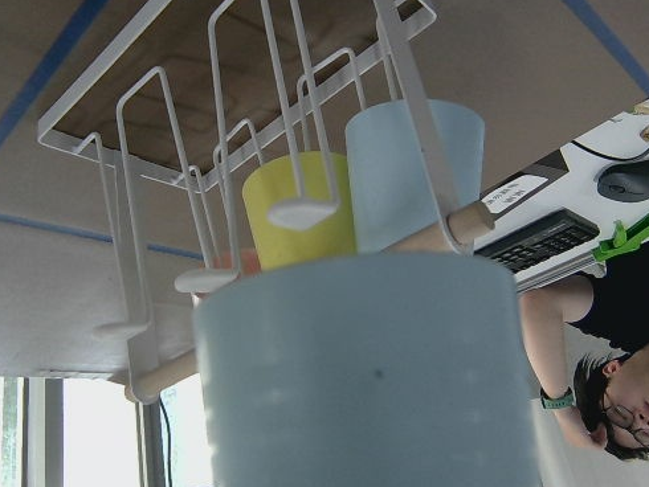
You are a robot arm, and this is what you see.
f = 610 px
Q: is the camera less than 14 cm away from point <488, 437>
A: yes
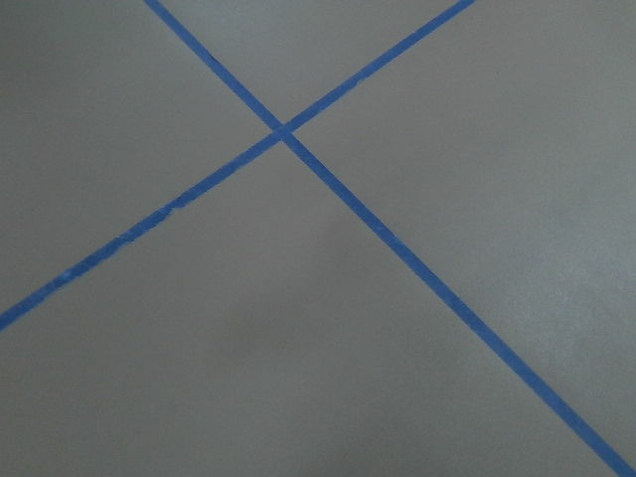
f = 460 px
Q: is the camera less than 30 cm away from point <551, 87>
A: no
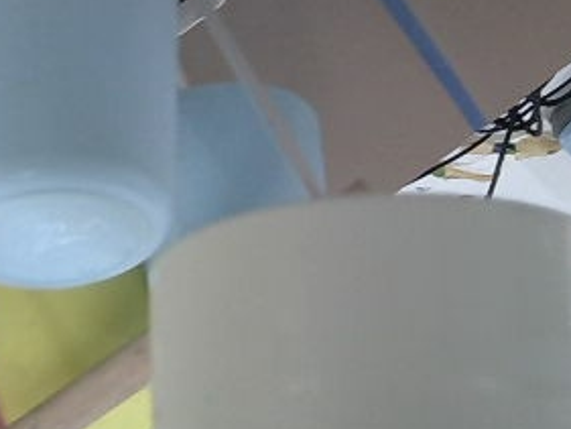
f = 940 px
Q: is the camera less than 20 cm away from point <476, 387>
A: yes
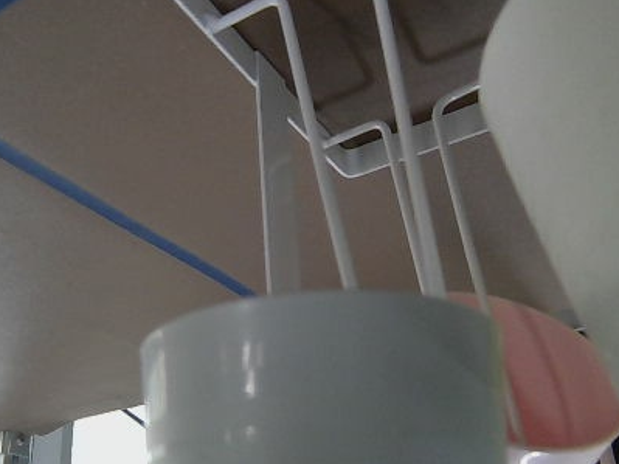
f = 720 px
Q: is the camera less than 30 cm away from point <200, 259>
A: no
